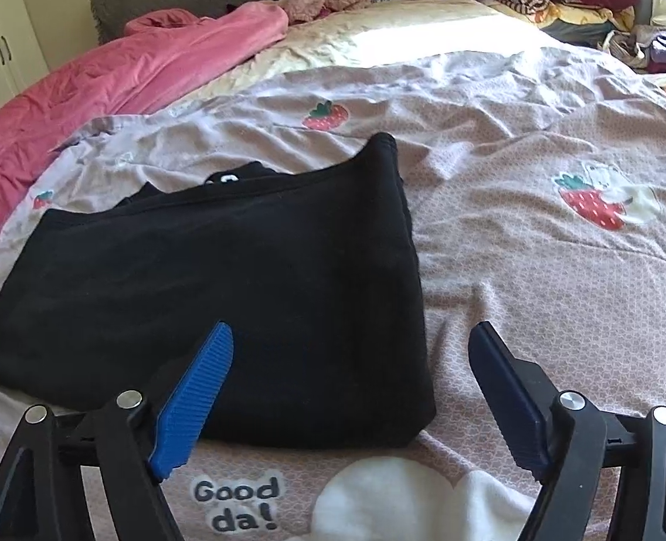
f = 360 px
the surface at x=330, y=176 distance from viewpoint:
28.4 centimetres
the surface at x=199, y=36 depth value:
82.1 centimetres
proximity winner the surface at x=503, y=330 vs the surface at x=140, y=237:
the surface at x=503, y=330
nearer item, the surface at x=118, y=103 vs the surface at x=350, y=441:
the surface at x=350, y=441
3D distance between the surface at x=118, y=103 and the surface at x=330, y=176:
76.0 centimetres
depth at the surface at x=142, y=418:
6.9 centimetres
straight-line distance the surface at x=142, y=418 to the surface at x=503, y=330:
17.0 centimetres
